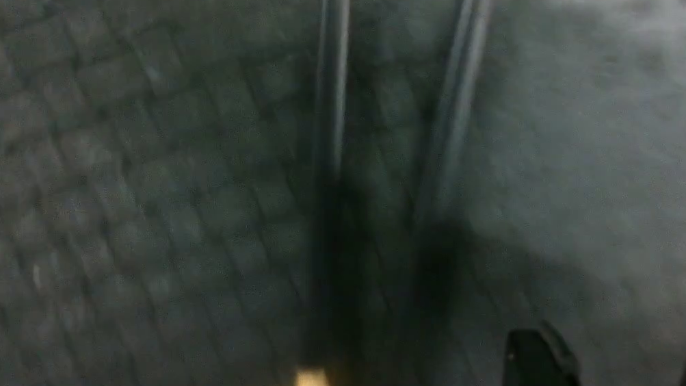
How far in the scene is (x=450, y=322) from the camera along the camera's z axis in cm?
15.5

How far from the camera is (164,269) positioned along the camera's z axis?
0.510 feet

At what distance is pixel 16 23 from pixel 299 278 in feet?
0.277

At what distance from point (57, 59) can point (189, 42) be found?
2.9 cm

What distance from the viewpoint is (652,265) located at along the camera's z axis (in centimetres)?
14.9

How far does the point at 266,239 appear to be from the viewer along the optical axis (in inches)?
6.00

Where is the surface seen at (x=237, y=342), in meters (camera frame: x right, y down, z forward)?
(-0.027, 0.038, 0.159)

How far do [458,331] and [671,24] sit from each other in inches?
3.47

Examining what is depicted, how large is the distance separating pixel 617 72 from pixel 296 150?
76 mm

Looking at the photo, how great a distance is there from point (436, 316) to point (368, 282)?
0.064 ft

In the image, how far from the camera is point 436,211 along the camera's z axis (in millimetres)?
148

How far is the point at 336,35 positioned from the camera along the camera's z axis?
0.140 metres

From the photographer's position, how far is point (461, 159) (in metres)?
0.145

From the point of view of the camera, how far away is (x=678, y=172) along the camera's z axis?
0.472 feet

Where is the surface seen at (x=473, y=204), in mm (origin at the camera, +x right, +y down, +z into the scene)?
(31, 3, 148)

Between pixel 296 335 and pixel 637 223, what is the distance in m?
0.089

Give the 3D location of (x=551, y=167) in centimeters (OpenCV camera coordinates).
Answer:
(5.0, -0.6, 14.5)

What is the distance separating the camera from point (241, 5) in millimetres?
140
